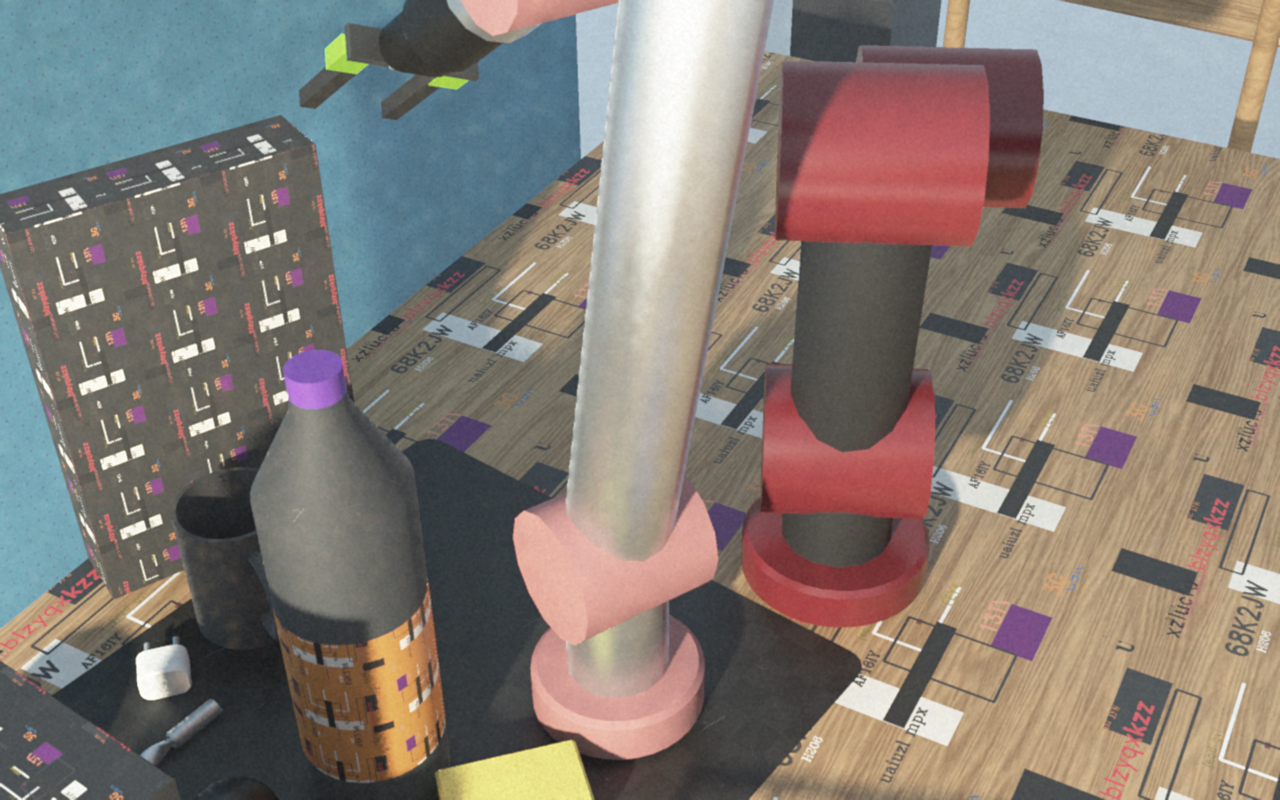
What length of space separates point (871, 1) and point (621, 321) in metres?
1.523

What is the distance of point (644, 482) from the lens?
0.835 m

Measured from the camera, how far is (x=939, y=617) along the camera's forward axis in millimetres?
1063

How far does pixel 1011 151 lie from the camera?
934 mm

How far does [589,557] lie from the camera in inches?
34.43

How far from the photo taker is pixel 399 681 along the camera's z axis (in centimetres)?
86.3

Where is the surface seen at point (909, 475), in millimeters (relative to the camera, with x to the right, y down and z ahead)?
(176, 49, 989)

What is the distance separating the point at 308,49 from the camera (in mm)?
1518

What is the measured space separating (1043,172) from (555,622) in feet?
2.943

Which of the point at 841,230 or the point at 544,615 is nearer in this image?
the point at 841,230

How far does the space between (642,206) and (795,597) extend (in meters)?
0.428

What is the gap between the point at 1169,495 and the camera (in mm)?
1167

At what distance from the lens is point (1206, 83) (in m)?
3.312

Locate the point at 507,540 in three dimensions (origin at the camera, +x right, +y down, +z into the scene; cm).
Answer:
(-9.9, 10.5, 113.2)

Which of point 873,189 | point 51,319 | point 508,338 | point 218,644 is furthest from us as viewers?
point 508,338

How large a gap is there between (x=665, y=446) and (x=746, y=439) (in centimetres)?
41.7

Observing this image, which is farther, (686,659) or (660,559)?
(686,659)
